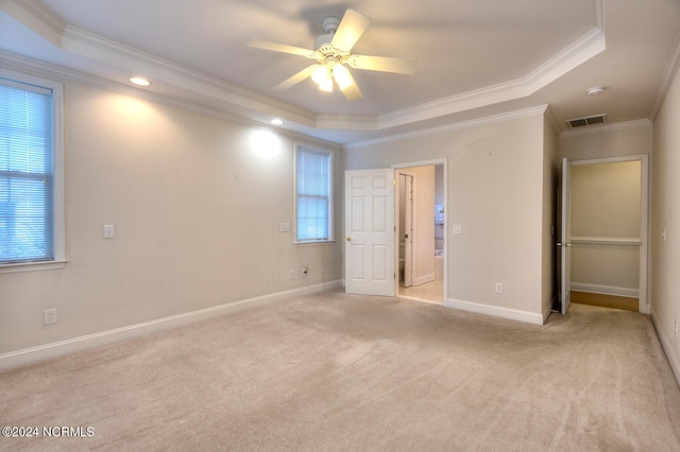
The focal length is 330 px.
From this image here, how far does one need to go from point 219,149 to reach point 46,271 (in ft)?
6.94

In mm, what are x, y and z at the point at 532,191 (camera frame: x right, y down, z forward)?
(2277, -408, 3908)

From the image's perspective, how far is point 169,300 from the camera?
145 inches

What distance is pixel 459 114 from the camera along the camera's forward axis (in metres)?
4.09

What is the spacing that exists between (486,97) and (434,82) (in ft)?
2.28

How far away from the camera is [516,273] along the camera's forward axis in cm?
403

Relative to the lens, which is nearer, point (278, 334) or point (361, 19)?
point (361, 19)

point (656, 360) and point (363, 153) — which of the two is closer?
point (656, 360)

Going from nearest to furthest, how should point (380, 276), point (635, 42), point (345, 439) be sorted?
1. point (345, 439)
2. point (635, 42)
3. point (380, 276)

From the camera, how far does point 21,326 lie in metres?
2.76

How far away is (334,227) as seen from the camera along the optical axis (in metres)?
5.76

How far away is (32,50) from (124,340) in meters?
2.64

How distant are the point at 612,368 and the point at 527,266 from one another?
1.41 meters

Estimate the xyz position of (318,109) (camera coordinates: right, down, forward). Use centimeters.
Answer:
(-30, -159, 453)

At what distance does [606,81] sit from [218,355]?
14.3ft

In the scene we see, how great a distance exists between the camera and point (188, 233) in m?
3.84

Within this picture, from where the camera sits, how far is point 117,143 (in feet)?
10.7

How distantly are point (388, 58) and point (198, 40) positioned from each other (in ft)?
5.32

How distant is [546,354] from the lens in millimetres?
2977

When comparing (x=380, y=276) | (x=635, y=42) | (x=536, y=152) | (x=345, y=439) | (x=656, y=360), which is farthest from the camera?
(x=380, y=276)

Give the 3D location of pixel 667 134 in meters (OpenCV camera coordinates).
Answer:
(3.12, -0.88, 3.15)

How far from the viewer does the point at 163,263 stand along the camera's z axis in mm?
3623
